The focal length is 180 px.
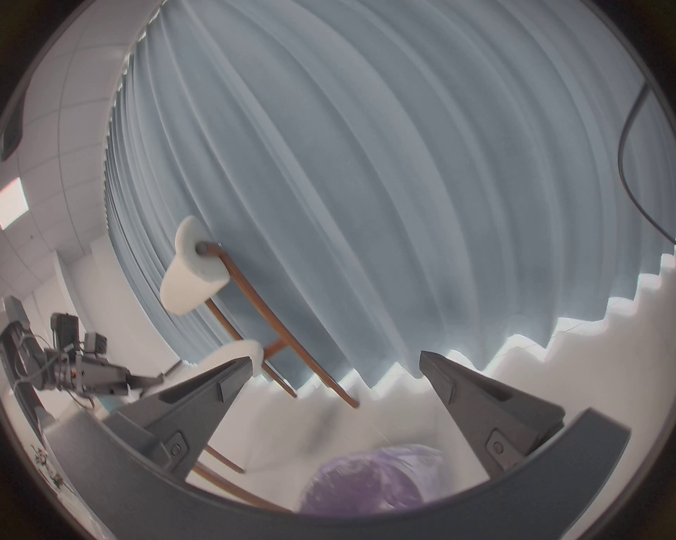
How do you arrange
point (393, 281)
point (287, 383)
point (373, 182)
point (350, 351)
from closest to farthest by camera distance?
point (373, 182) → point (393, 281) → point (350, 351) → point (287, 383)

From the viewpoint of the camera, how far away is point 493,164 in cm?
26.4

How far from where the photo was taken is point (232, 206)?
1.702ft

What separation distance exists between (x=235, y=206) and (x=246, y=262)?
0.19 metres

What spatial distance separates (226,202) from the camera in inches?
20.20

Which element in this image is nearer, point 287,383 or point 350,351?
point 350,351

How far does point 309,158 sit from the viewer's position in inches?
13.74

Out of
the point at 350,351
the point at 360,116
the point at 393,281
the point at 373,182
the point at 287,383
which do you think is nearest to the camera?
the point at 360,116

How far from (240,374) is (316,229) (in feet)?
1.49

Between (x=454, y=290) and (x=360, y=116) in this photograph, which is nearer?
(x=360, y=116)

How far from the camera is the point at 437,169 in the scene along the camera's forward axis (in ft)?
0.87

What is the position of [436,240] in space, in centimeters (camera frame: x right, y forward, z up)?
(21.2, 35.8, 6.5)

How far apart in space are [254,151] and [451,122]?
0.48 m

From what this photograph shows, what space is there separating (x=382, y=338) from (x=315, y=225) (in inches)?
17.00

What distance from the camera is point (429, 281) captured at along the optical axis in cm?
45.9

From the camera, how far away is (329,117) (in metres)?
0.33

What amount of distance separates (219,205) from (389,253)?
54.0 centimetres

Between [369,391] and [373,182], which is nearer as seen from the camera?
[373,182]

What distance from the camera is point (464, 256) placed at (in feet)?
1.04

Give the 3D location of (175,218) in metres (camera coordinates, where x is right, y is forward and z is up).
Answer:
(-0.598, 0.522, 0.194)

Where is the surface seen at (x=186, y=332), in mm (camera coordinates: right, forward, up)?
(-1090, 1051, -445)

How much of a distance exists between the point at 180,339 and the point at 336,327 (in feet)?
4.93

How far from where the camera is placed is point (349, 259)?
16.36 inches
